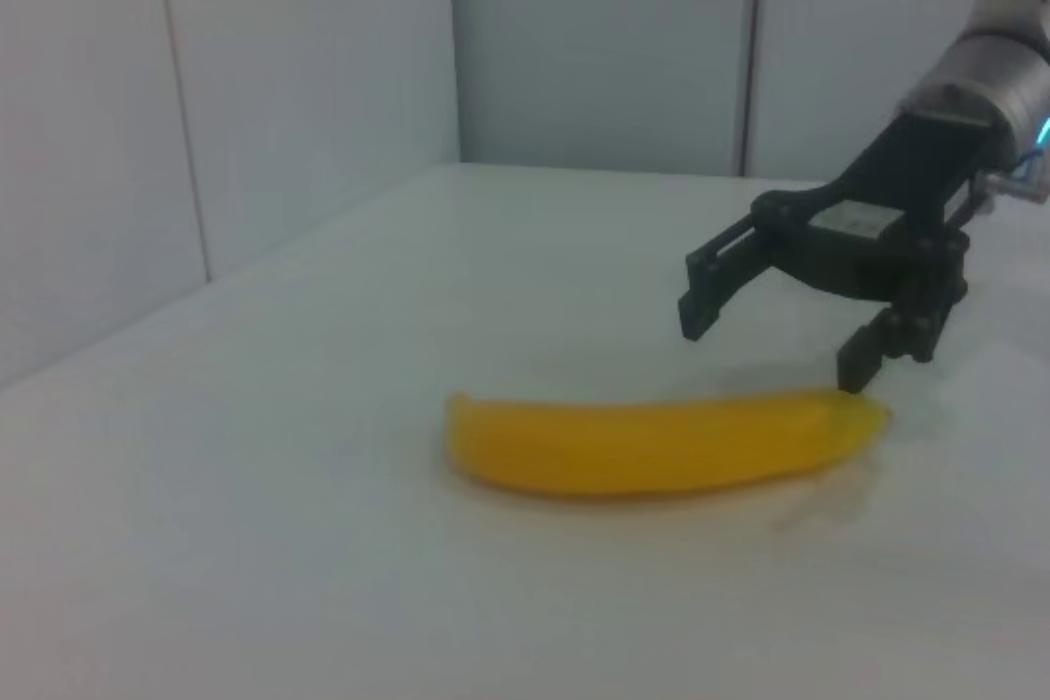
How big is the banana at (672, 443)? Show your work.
Physical span: about 17.3 cm
Endpoints: (447, 446), (868, 441)
Span in pixels = sqrt((868 - 447)^2 + (446 - 441)^2) = 421 px
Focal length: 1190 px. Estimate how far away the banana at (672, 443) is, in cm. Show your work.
Depth = focal length * physical span / span in pixels = 1190 * 17.3 / 421 = 48.9 cm
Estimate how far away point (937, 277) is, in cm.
48.4
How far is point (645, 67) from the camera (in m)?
0.964
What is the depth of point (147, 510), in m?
0.495
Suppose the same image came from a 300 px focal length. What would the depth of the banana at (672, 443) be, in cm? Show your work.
Depth = focal length * physical span / span in pixels = 300 * 17.3 / 421 = 12.3 cm
